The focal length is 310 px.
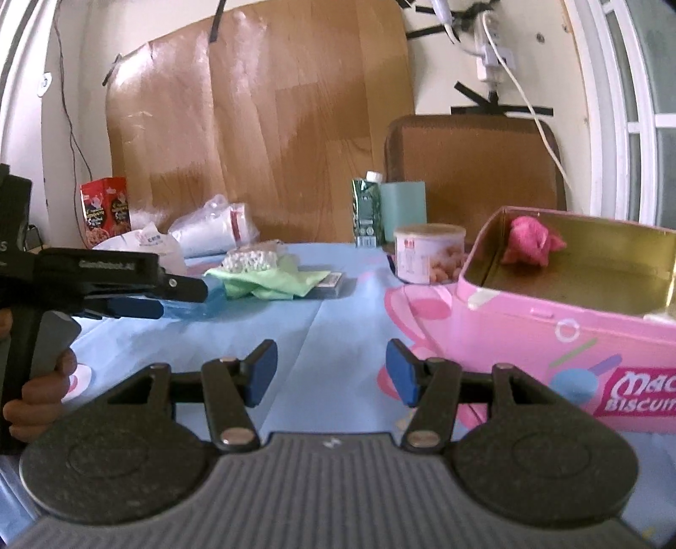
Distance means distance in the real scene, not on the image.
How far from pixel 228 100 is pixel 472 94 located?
0.510 m

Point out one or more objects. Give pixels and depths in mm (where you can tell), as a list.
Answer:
- food can (429,254): 329 mm
- open pink biscuit tin (549,321)
- red box (106,211): 507 mm
- green cloth (271,283): 337 mm
- chair (473,169): 521 mm
- green carton (368,211): 547 mm

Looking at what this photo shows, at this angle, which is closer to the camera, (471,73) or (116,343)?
(116,343)

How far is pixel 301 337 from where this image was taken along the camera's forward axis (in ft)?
0.864

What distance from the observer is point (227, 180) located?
66.1cm

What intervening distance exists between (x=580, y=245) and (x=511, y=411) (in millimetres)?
395

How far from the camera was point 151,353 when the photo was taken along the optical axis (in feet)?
0.798

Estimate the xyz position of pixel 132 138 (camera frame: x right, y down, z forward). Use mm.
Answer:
(-524, -351, 660)

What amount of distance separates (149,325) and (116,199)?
39.8 centimetres

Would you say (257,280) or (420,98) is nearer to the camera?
(257,280)

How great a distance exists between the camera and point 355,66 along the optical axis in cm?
51.0

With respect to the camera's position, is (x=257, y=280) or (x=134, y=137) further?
(x=134, y=137)

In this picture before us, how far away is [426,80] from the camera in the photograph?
1.669 feet

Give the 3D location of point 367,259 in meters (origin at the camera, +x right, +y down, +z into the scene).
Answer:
(0.055, -0.016, 0.461)

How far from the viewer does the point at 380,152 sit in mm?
574

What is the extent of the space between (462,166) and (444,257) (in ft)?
0.950

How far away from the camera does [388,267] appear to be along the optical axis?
41.3 cm

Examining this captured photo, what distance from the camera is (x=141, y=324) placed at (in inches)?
11.75
